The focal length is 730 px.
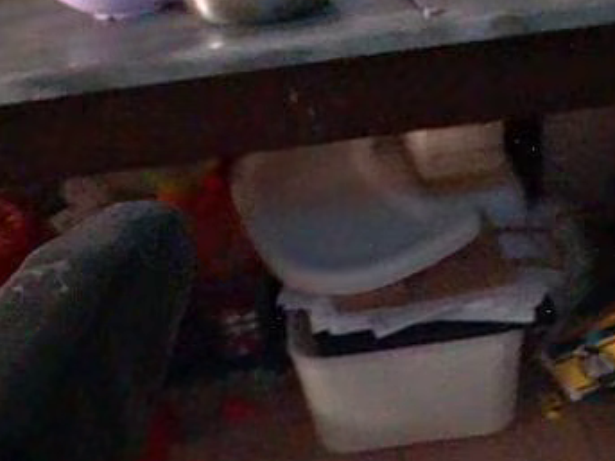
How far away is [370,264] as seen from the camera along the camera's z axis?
0.96 meters

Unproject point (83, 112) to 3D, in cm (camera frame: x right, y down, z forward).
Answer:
(-16.0, -8.5, 54.0)

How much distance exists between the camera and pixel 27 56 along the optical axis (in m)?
0.55

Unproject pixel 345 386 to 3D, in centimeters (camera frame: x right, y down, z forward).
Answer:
(5.2, 20.6, 98.2)

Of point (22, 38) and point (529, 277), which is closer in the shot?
point (22, 38)

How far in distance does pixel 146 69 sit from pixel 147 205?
0.44m

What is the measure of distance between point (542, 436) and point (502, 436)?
5.6 cm

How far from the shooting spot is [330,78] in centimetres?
54.1

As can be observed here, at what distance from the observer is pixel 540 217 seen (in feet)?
3.52

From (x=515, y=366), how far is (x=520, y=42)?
58.7 cm

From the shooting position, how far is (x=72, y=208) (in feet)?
3.81

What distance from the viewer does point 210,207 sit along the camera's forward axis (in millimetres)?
1131

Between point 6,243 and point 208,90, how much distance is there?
1.347 feet

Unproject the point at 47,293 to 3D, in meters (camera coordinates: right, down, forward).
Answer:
(-0.025, 0.006, 0.073)

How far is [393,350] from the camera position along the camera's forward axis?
94.4 centimetres

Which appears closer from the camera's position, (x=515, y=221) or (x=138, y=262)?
(x=138, y=262)

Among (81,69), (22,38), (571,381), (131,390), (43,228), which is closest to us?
(131,390)

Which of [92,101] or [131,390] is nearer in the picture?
[131,390]

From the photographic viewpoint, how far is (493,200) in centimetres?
106.7

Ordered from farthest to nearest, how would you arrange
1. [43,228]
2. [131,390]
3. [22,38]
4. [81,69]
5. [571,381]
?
[571,381] → [43,228] → [22,38] → [81,69] → [131,390]

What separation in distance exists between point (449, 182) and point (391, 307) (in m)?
0.26

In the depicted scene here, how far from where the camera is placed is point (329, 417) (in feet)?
3.35

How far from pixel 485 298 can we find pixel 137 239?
896mm
